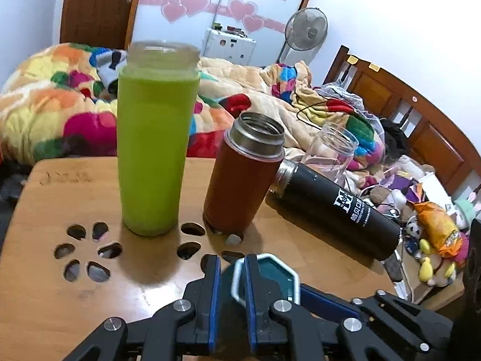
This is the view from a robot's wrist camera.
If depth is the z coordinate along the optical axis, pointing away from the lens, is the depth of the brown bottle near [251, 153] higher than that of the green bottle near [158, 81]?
Yes
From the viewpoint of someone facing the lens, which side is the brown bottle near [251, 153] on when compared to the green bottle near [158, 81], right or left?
Left
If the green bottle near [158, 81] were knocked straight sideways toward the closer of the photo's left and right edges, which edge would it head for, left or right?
Left
